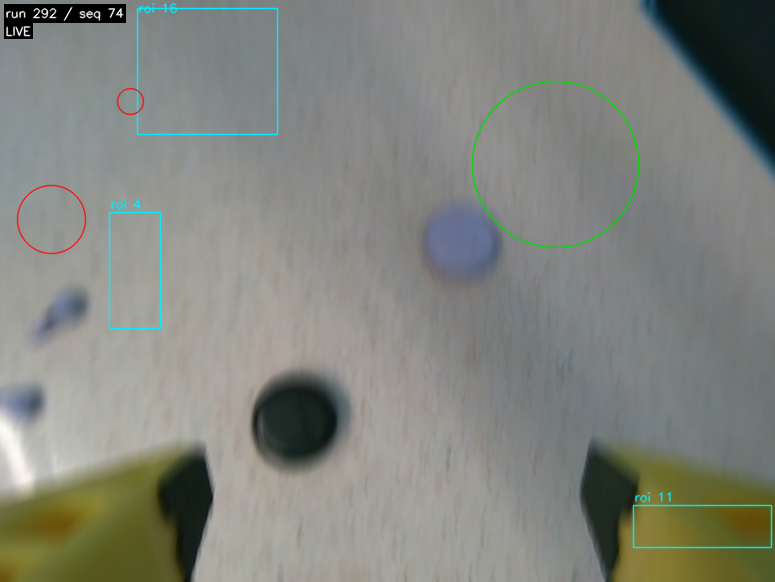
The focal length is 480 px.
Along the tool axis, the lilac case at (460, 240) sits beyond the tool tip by 9.4 in.
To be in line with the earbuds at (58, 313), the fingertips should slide 7.7 in to the left.
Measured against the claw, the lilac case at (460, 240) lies right.
